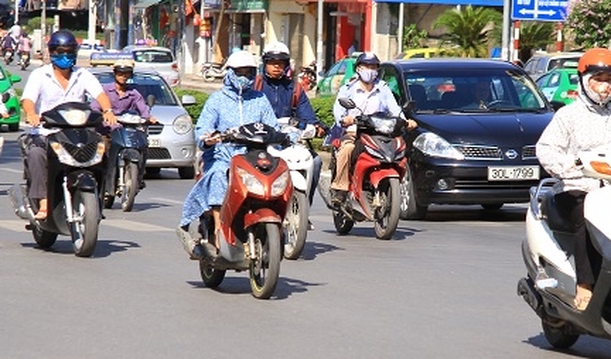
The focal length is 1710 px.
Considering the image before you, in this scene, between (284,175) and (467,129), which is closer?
(284,175)

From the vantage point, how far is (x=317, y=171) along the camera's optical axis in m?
14.9

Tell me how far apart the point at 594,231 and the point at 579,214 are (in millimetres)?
257

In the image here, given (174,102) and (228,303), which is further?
(174,102)

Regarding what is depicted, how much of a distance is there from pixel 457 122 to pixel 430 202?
0.91m

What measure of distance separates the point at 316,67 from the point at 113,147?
43.1 meters

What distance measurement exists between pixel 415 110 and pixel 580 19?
29151mm

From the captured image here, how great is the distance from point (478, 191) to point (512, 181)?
1.20 feet

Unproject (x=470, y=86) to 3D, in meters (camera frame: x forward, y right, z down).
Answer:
(18.74, 1.81, -1.02)

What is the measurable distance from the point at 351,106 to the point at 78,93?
254cm

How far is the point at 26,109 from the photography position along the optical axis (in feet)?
45.3

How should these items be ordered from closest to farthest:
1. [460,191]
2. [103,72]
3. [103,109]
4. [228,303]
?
1. [228,303]
2. [103,109]
3. [460,191]
4. [103,72]

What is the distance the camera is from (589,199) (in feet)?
28.1

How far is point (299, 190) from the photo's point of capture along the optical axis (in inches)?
536

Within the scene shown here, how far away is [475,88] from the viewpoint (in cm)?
1874

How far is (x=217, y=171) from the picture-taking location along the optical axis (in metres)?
11.6

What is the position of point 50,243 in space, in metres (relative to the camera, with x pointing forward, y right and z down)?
(14.29, -2.13, 0.54)

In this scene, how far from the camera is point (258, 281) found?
11.1 metres

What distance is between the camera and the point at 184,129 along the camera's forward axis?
25055mm

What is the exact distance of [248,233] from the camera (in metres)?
11.2

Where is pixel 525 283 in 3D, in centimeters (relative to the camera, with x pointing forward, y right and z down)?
(934, 120, 57)

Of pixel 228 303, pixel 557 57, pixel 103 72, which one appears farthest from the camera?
pixel 557 57
